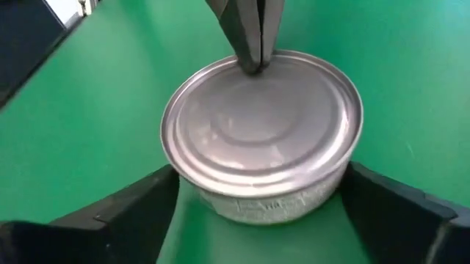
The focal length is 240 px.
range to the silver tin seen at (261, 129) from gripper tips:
24 millimeters
